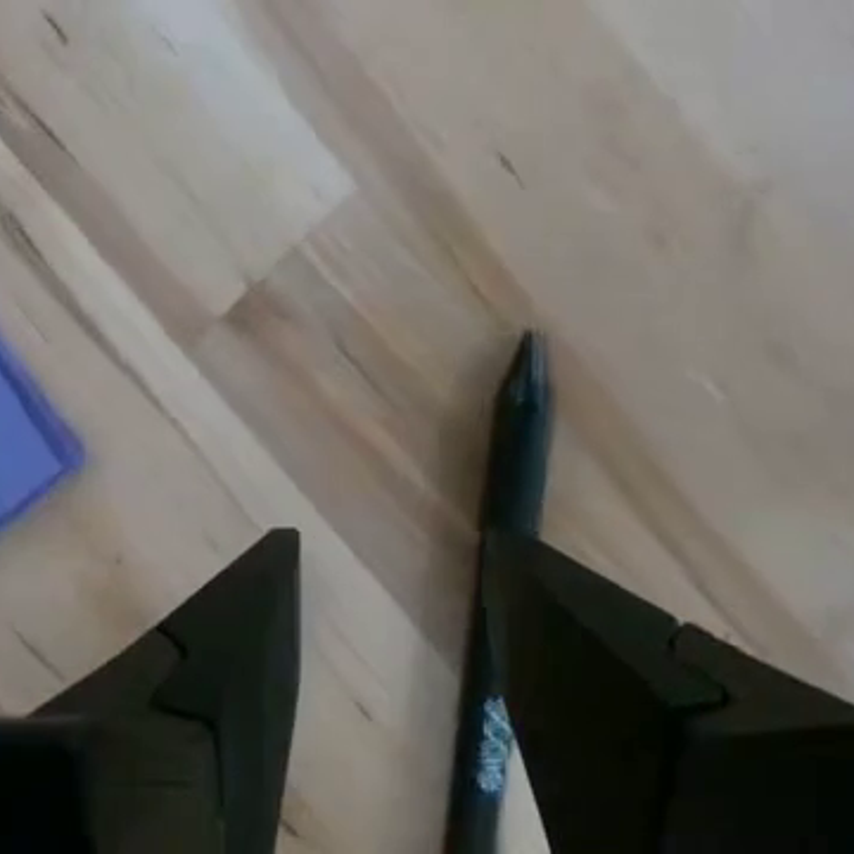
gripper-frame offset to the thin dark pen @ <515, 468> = 0.021 meters to the right, 0.005 meters up and 0.021 meters forward
